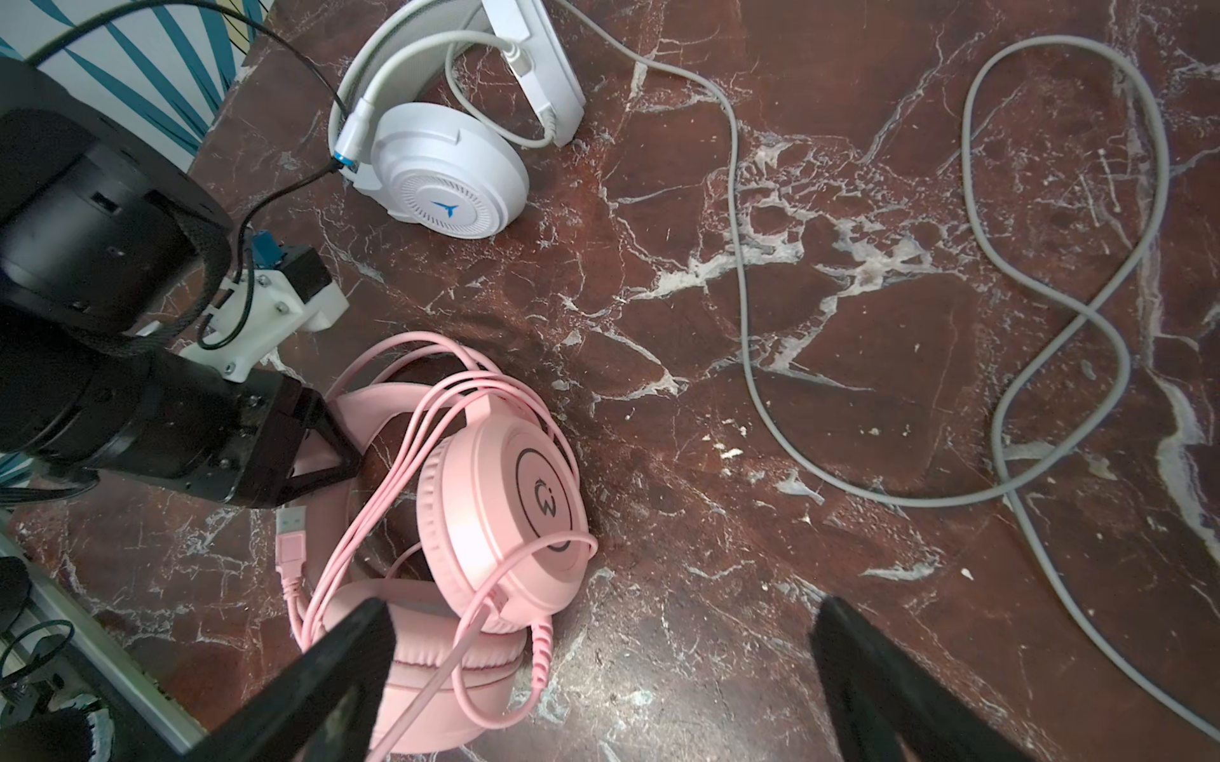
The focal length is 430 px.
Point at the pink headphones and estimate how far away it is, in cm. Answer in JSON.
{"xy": [506, 541], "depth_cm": 18.5}
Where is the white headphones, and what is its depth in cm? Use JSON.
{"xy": [438, 165], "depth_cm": 25.6}
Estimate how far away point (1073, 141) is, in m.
0.244
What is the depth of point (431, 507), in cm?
19.5
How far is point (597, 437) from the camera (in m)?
0.281
